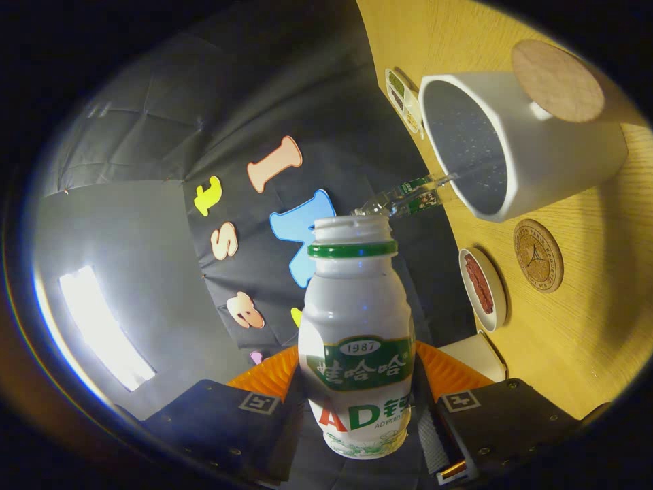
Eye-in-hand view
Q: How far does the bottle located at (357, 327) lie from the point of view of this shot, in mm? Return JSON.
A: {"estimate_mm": 83}
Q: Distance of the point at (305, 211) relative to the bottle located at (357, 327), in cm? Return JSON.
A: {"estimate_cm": 82.7}
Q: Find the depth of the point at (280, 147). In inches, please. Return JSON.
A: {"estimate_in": 35.0}
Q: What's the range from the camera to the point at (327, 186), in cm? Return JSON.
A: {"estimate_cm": 82.7}
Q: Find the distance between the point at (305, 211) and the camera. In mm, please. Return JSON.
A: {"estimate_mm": 881}
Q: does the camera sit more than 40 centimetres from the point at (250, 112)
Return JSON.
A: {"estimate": true}
